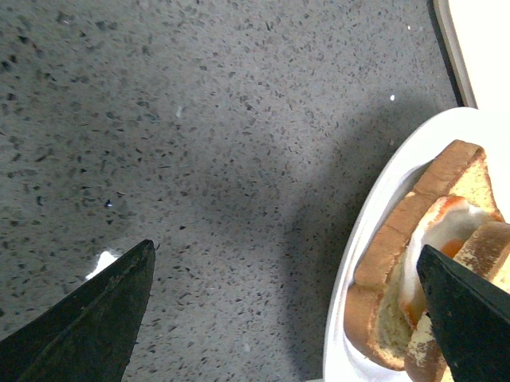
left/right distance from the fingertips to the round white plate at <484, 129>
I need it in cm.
13.7 cm right, more or less.
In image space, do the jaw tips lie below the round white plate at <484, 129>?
Yep.
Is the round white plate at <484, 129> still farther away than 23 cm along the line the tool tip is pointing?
Nope
